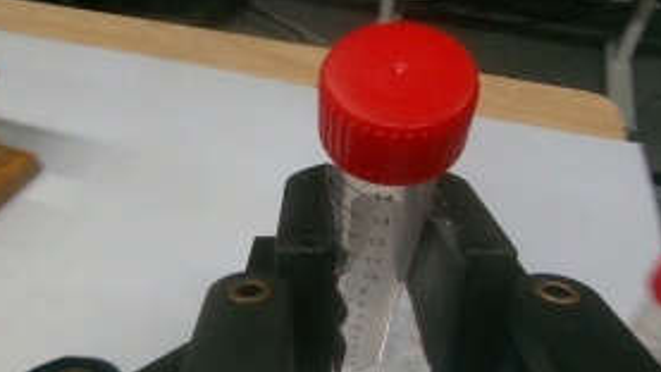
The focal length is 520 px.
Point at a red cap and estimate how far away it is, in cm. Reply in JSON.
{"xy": [397, 82], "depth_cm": 5.7}
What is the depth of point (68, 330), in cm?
27.5
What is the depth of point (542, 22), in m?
1.813
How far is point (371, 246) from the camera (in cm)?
8.3
